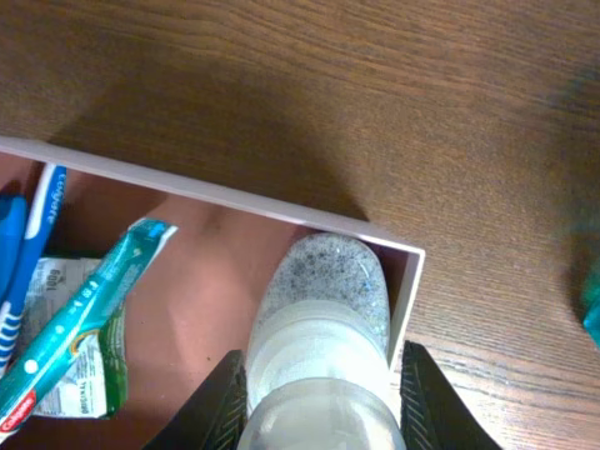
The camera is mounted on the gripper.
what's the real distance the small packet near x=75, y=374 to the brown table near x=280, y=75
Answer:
0.19 m
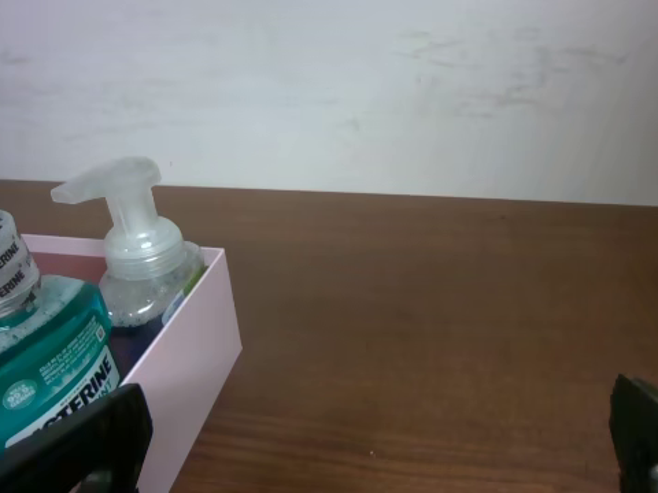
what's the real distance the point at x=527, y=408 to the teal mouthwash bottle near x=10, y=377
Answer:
0.29 m
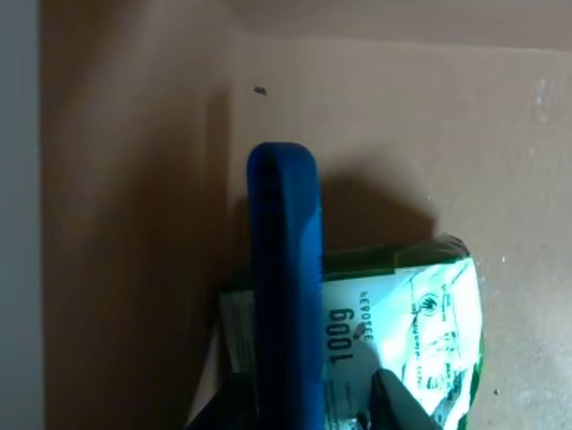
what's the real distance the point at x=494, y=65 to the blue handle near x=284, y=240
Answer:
0.07 m
